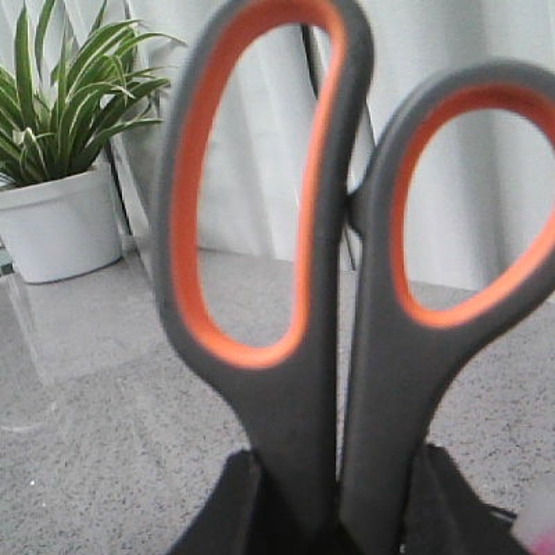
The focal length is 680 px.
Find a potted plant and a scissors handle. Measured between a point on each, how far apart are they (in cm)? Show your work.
Potted plant: at (35, 131), depth ~ 87.1 cm
Scissors handle: at (279, 385), depth ~ 10.6 cm
Offset in the image plane ~ 45.1 cm
Depth offset = 87.1 - 10.6 = 76.5 cm
Distance = sqrt(offset in the image plane**2 + depth offset**2) = sqrt(45.1**2 + 76.5**2) = 88.8 cm
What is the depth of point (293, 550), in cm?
10.8
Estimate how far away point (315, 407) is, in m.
0.105
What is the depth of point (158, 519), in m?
0.349
